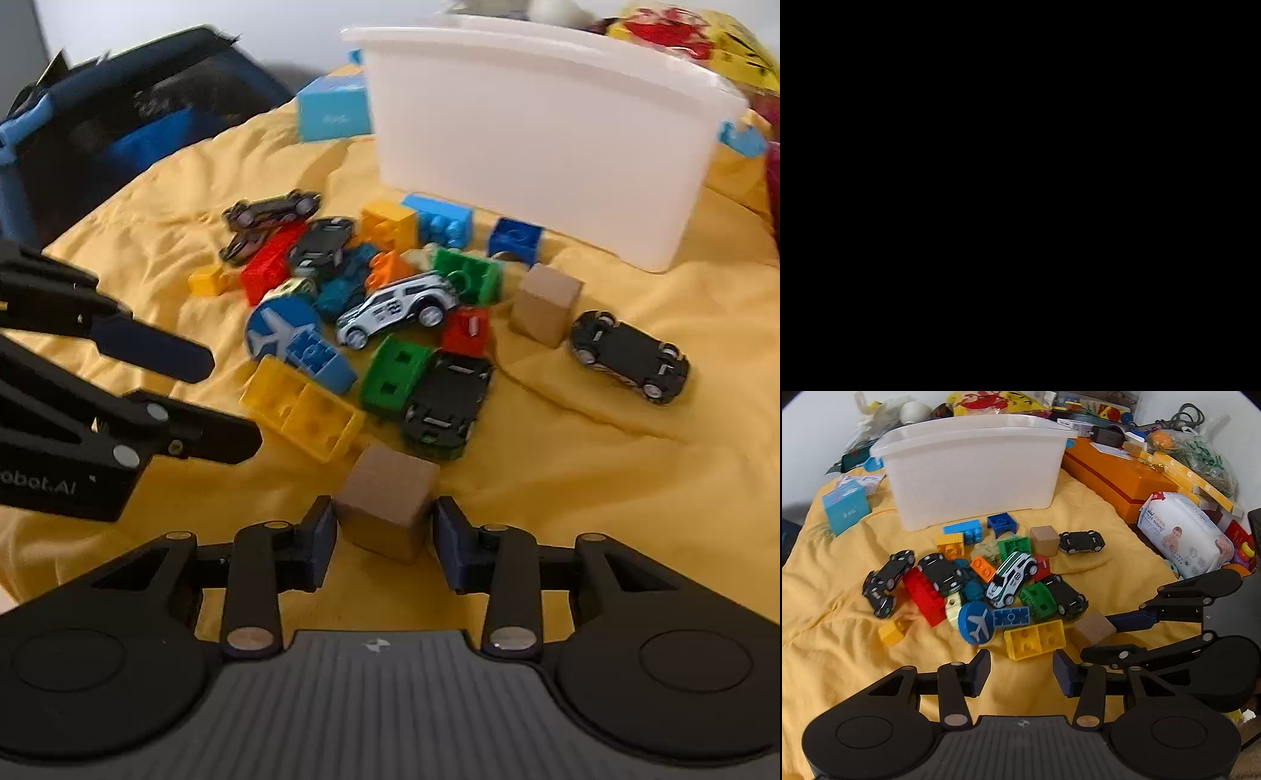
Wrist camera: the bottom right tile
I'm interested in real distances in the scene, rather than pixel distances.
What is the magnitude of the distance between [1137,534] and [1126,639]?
9.08 inches

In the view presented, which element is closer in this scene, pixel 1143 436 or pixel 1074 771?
pixel 1074 771

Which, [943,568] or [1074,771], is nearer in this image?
[1074,771]

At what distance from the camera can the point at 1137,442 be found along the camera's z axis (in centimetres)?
35.5

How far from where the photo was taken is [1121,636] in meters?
0.206

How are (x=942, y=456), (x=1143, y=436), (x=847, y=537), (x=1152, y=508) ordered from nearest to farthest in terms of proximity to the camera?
(x=942, y=456)
(x=847, y=537)
(x=1152, y=508)
(x=1143, y=436)

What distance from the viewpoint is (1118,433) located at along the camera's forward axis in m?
0.369

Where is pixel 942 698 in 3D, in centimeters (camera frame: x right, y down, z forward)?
(-2.8, 3.4, 7.3)

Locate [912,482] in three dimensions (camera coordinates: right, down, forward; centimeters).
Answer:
(-13.2, -14.8, 21.9)

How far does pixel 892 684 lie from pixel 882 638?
0.385 feet

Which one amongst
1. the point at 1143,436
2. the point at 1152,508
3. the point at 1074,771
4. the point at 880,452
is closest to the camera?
the point at 1074,771

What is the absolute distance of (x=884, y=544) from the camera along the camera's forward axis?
25.8 cm

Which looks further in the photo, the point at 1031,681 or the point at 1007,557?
the point at 1007,557

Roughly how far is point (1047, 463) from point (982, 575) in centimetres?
18.4

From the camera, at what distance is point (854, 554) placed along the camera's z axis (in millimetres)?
237

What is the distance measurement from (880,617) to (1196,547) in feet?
1.359

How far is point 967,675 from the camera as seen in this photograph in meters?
0.103

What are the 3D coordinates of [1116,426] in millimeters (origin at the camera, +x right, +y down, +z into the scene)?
(244, -456, 395)

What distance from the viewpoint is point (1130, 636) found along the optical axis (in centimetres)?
20.8

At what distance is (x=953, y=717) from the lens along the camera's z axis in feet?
0.199

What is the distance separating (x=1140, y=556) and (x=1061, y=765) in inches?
12.01

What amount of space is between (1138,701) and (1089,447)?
468mm

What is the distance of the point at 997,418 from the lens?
0.968 ft
